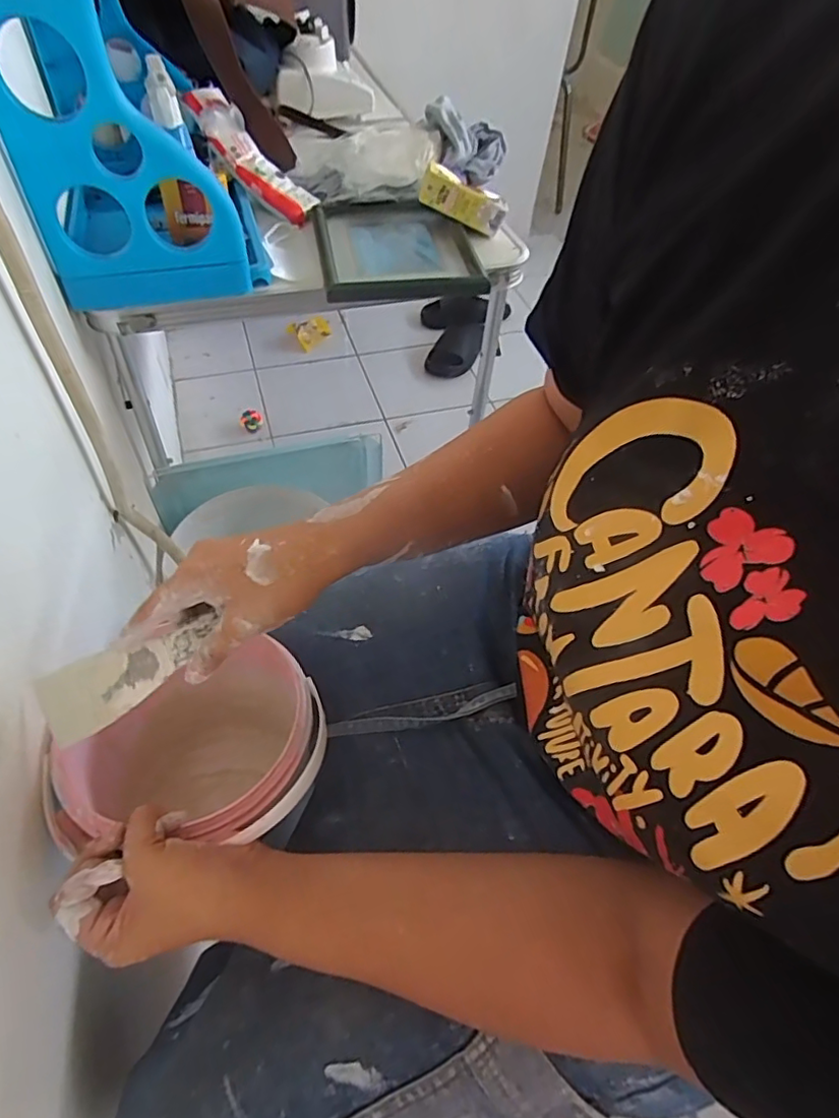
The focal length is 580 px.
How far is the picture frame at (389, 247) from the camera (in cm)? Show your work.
Edge pixels: (318, 257), (471, 245)
Real span across the line of sight ≈ 20.9 cm
Span in the image = √((471 - 318)² + (257 - 245)²) = 153 px
Distance = focal length · real span / span in the image = 580 · 20.9 / 153 = 79.2 cm
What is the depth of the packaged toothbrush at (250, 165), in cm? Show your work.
Edge pixels: (188, 92), (305, 223)
Real span across the line of sight ≈ 26.3 cm
Span in the image = √((305 - 188)² + (223 - 92)²) = 176 px
Distance = focal length · real span / span in the image = 580 · 26.3 / 176 = 86.7 cm
